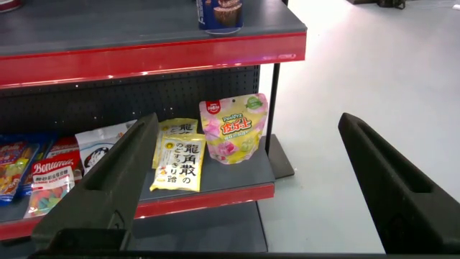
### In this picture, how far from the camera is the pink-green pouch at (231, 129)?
Approximately 622mm

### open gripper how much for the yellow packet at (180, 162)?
Approximately 120mm

